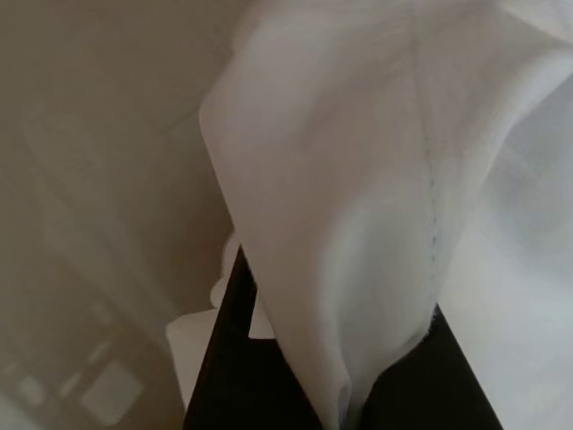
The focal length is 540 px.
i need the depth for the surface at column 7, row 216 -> About 0.820 metres
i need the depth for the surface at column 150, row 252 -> About 0.882 metres
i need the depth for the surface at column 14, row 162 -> About 0.826 metres
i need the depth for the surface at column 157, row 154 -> About 0.918 metres
